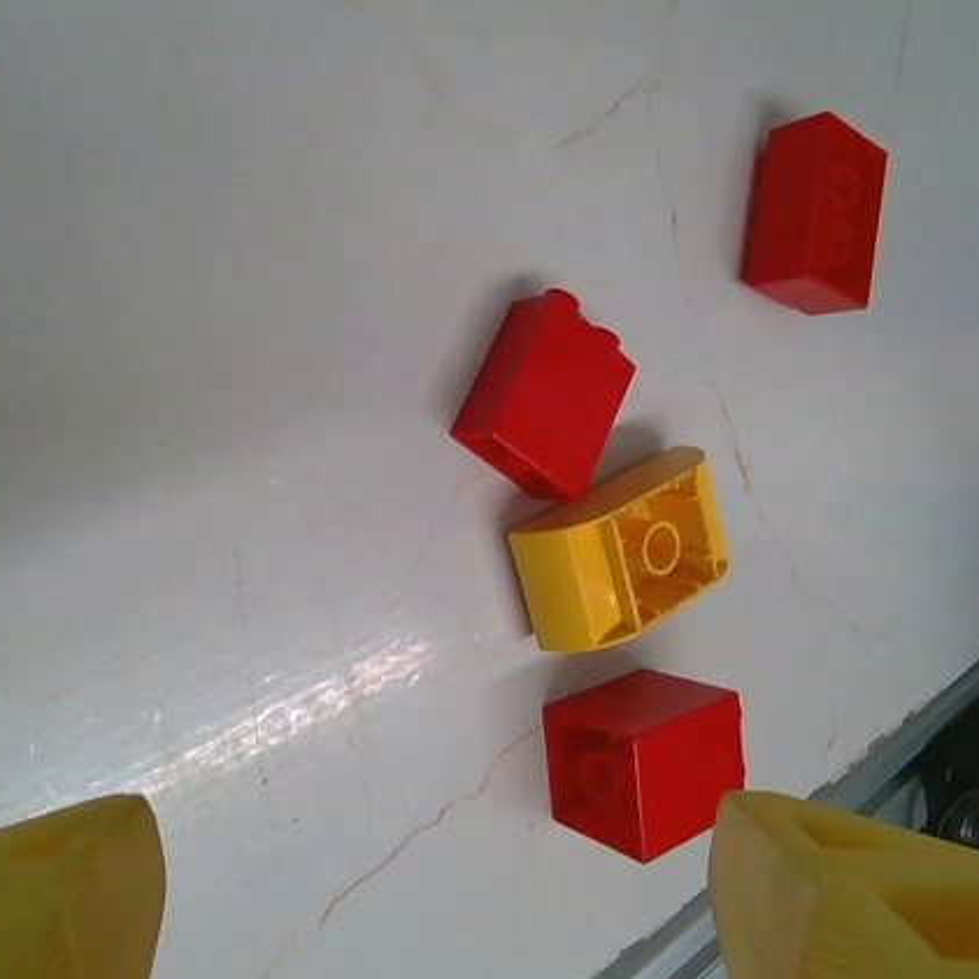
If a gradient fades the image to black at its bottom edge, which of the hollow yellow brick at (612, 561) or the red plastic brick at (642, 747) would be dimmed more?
the red plastic brick

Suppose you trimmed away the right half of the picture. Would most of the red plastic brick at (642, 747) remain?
no

